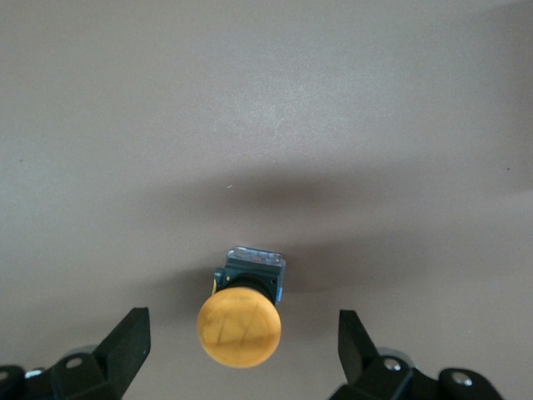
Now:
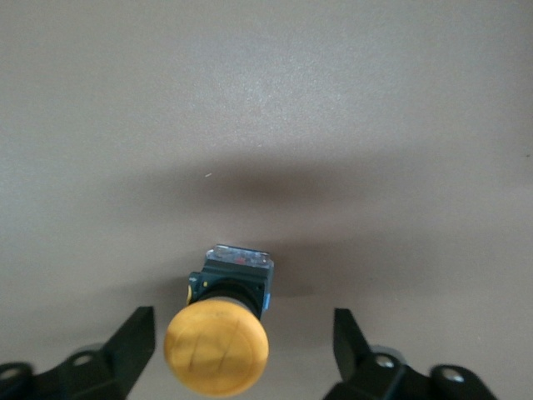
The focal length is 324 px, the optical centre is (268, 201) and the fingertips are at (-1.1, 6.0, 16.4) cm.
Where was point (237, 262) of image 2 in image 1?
[254, 261]
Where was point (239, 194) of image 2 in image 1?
[256, 203]
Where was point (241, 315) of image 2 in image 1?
[259, 299]
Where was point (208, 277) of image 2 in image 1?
[230, 273]
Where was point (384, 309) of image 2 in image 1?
[383, 304]
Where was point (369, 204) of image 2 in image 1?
[369, 211]
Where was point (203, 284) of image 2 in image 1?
[226, 278]
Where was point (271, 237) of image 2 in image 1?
[283, 240]
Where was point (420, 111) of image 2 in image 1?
[411, 131]
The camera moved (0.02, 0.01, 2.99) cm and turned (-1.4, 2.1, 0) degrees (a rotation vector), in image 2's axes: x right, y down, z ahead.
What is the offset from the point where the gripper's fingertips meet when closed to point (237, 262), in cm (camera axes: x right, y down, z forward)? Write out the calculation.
In image 1: (254, 261)
Lens distortion: small
Corrected for the turn = (254, 261) rotated by (1.4, -2.1, 0) degrees = (242, 253)
Parallax in y = 253 - 262 = -9 px, too small to triangulate
Depth: about 16.8 cm
Right of the camera = (x - centre x) * depth / focal length = (237 - 268) * 16.8 / 324 = -1.6 cm
Down from the camera = (y - centre y) * depth / focal length = (262 - 201) * 16.8 / 324 = 3.2 cm
From the fingertips = (right, down, depth) - fingertips = (-1.6, 3.2, 16.8) - (-1.1, 6.0, 16.4) = (-0.5, -2.8, 0.4) cm
Between the fingers? no
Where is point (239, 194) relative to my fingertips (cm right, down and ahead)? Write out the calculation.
In image 1: (256, 203)
Lens distortion: small
Corrected for the turn = (256, 203) rotated by (1.4, -2.1, 0) degrees = (244, 195)
Parallax in x = 244 - 239 = 5 px, too small to triangulate
Depth: about 18.5 cm
Right of the camera = (x - centre x) * depth / focal length = (239 - 268) * 18.5 / 324 = -1.7 cm
Down from the camera = (y - centre y) * depth / focal length = (194 - 201) * 18.5 / 324 = -0.4 cm
From the fingertips = (right, down, depth) - fingertips = (-1.7, -0.4, 18.5) - (-1.1, 6.0, 16.4) = (-0.6, -6.4, 2.1) cm
Between the fingers? no
